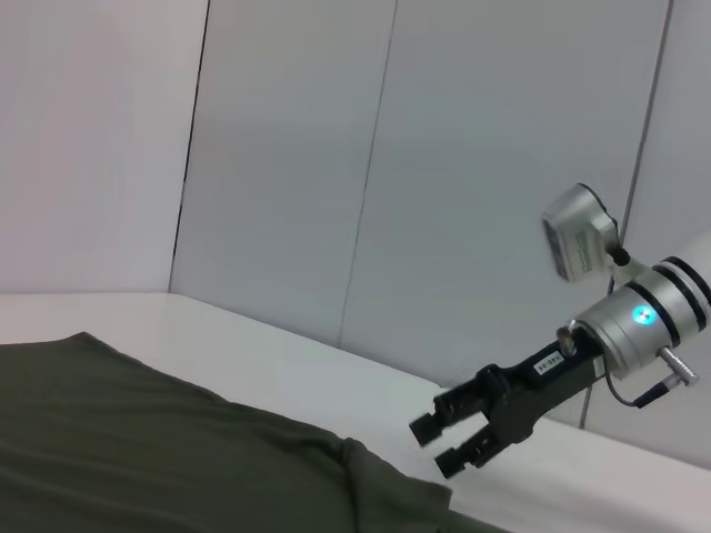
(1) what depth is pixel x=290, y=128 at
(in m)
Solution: approx. 1.088 meters
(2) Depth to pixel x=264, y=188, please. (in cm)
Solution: approx. 111.9 centimeters
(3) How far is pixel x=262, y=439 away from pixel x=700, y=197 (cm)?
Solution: approx. 54.9 centimeters
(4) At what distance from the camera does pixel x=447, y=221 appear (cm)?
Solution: approx. 93.6 centimeters
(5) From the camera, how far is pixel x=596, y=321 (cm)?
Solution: approx. 51.8 centimeters
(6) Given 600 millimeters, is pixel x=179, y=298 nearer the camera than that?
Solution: no
